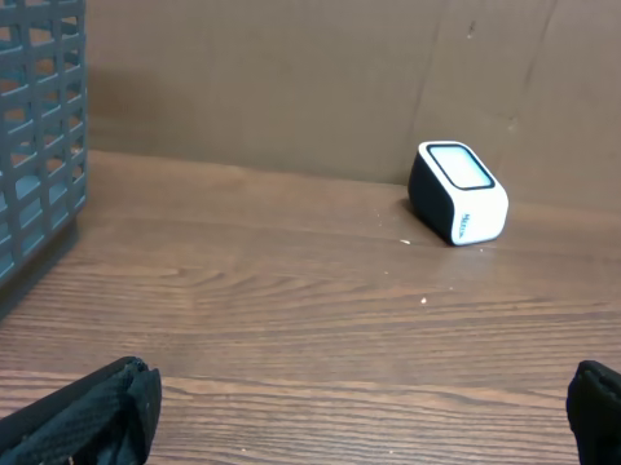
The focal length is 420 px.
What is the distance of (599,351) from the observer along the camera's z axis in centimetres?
35.7

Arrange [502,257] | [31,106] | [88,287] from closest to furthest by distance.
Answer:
[31,106] → [88,287] → [502,257]

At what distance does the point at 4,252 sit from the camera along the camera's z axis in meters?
0.29

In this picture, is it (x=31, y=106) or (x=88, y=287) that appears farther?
(x=88, y=287)

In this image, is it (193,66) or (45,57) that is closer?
(45,57)

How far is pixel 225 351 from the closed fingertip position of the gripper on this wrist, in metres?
0.24

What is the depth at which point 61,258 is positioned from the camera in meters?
0.39

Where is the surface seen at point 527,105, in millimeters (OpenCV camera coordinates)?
(311, -183, 574)

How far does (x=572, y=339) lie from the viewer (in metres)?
0.37

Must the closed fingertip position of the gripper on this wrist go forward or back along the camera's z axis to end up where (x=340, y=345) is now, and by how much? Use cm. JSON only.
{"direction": "forward", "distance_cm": 24.1}

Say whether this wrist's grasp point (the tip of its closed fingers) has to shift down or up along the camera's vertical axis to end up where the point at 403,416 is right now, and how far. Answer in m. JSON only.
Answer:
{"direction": "down", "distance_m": 0.093}

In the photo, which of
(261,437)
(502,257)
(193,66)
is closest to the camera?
(261,437)

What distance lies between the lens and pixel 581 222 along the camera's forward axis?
596mm

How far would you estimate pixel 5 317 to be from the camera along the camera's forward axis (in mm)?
328

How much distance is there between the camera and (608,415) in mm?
72

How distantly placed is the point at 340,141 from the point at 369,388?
0.40 m

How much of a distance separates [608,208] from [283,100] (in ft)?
1.83

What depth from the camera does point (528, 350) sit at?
1.147 ft

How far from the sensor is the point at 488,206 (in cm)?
48.0

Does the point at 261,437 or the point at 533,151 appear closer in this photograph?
the point at 261,437

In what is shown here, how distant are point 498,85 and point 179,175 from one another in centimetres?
45.2

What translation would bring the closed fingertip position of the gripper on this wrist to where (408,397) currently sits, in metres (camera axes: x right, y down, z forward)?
(0.062, 0.085, 0.203)

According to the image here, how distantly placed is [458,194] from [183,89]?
38.7 cm

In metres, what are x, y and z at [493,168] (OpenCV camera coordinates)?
(0.284, -0.099, 0.625)

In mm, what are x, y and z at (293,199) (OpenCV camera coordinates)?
(-21, -42, 548)

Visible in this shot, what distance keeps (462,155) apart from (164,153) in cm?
41.6

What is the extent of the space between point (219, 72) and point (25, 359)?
408 mm
